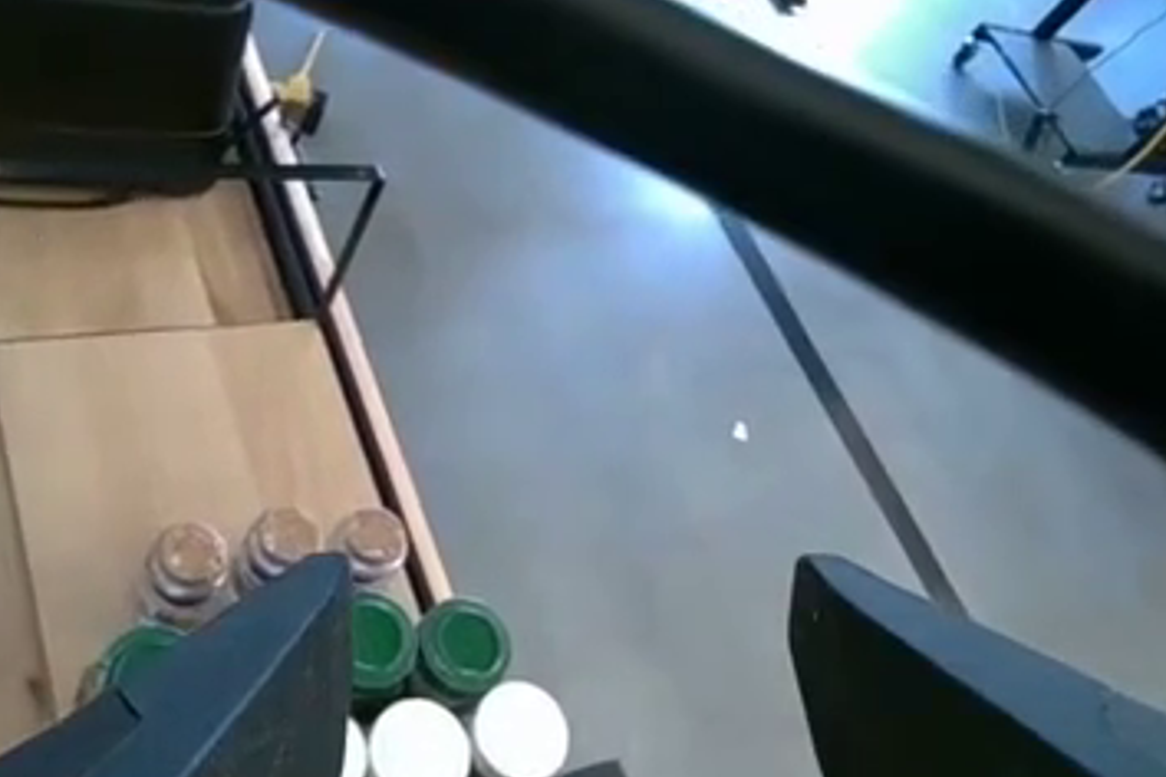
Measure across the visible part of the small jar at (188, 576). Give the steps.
Actual size ≈ 3.8 cm
Endpoints: (146, 576), (228, 576)
Apparent size = 228 − 146 = 82 px
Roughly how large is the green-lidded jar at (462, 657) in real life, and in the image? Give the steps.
Actual size ≈ 4.7 cm
Endpoints: (462, 600), (462, 706)
Apparent size = 706 − 600 = 106 px
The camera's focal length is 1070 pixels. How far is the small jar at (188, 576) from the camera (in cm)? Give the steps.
Depth = focal length × actual size / apparent size = 1070 × 3.8 / 82 = 49.6 cm
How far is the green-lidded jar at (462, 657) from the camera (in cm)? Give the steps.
Depth = focal length × actual size / apparent size = 1070 × 4.7 / 106 = 47.4 cm
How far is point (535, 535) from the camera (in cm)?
172.0
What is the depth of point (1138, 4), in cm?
363.5
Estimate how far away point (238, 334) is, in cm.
65.5
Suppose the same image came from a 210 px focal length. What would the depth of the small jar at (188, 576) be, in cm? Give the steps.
Depth = focal length × actual size / apparent size = 210 × 3.8 / 82 = 9.7 cm
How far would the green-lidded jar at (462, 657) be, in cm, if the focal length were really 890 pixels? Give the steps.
Depth = focal length × actual size / apparent size = 890 × 4.7 / 106 = 39.5 cm
